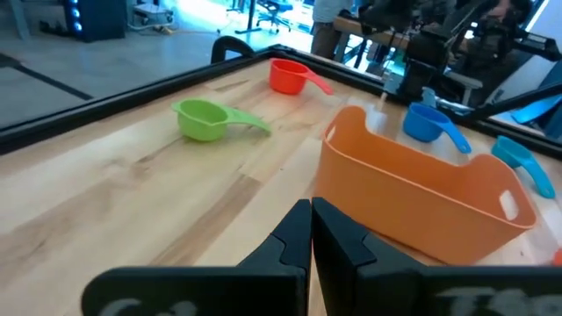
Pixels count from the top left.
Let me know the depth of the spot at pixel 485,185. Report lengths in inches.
13

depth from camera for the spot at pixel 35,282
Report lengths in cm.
19

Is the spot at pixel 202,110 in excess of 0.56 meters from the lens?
No

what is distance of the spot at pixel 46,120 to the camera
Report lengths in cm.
33

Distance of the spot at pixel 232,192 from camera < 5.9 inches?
No

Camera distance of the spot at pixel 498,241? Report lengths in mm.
258

